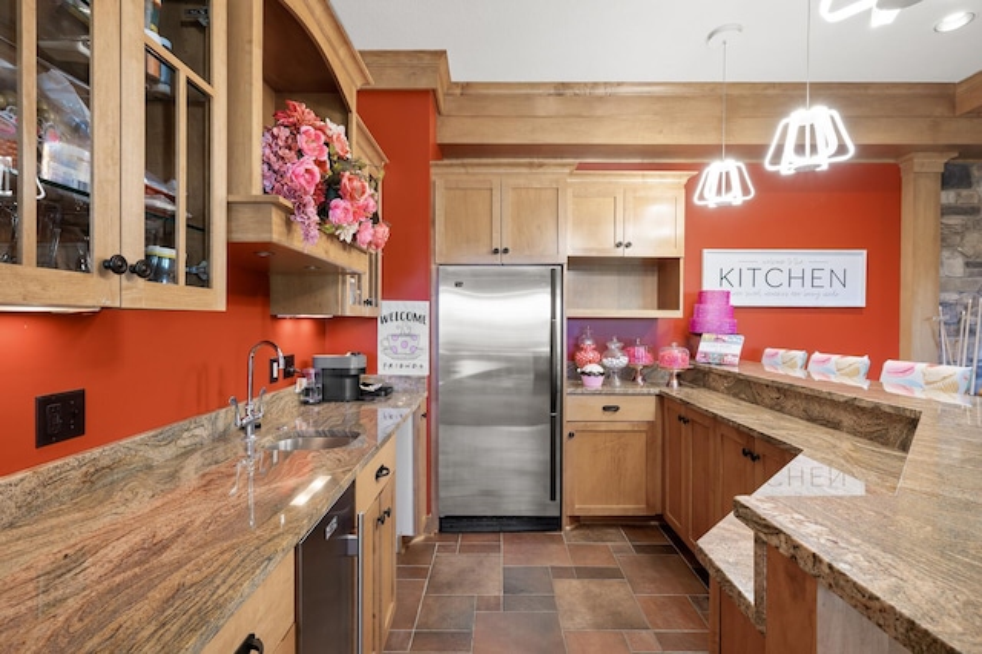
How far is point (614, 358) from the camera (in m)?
3.78
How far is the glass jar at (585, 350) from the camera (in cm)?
373.5
